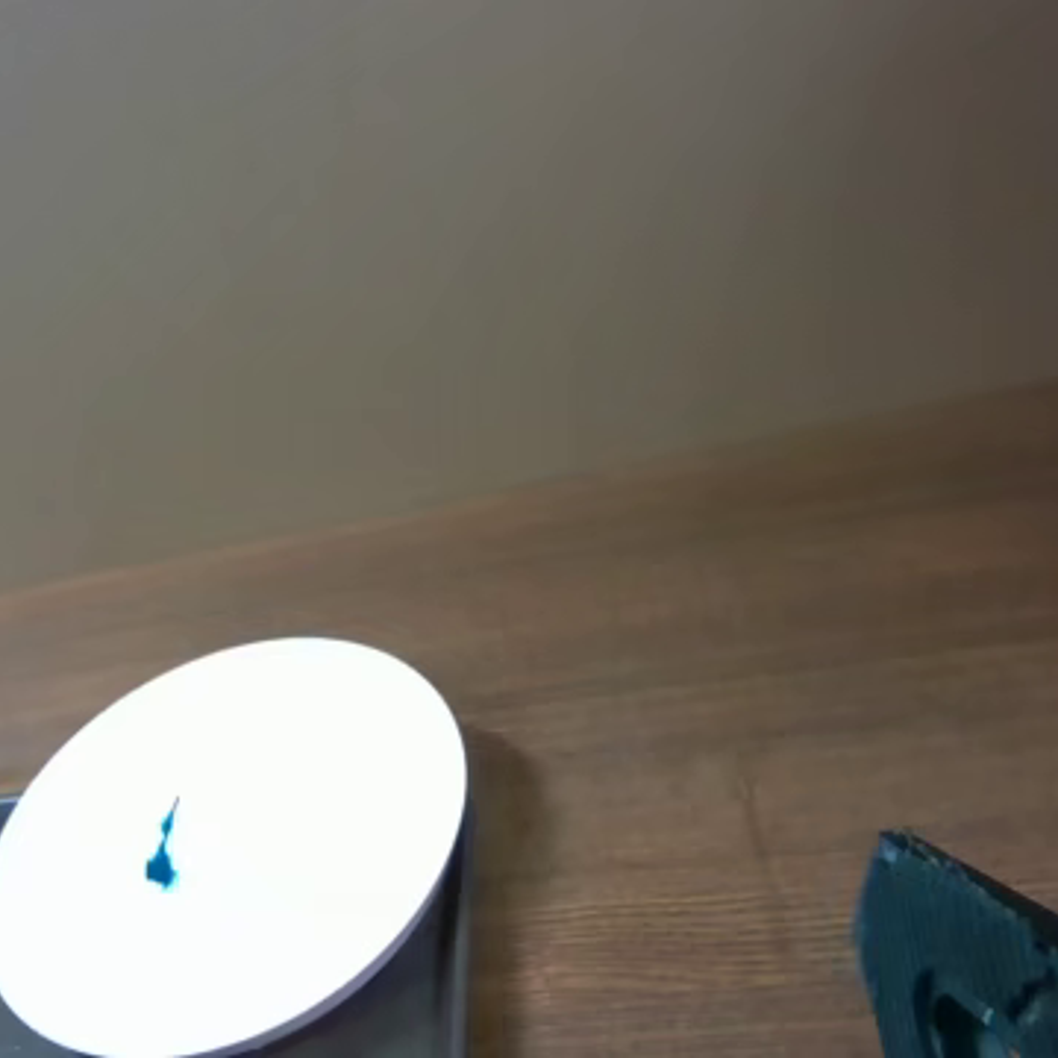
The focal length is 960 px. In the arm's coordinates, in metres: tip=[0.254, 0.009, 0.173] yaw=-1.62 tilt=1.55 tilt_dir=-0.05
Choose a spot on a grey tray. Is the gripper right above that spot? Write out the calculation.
Grey tray: pixel (386, 1012)
Spot straight below the gripper: below the image
Gap right in the image ≈ -0.049 m
Gap up in the image ≈ 0.130 m
Image right, in the arm's axes = (cos(yaw), sin(yaw)) = (cos(-1.62), sin(-1.62)) = (-0.049, -0.999)
Image up, in the arm's axes = (-sin(yaw), cos(yaw)) = (0.999, -0.049)
Move = gap right × image right + gap up × image up = -0.049 × (-0.049, -0.999) + 0.130 × (0.999, -0.049) = (0.132, 0.043) m
Goal = tip + move = (0.254, 0.009) + (0.132, 0.043) = (0.386, 0.052) m
Distance to move = √(0.132² + 0.043²) = 0.139 m
Lined up (within 0.02 m)? 0.139 ≥ 0.02, so no
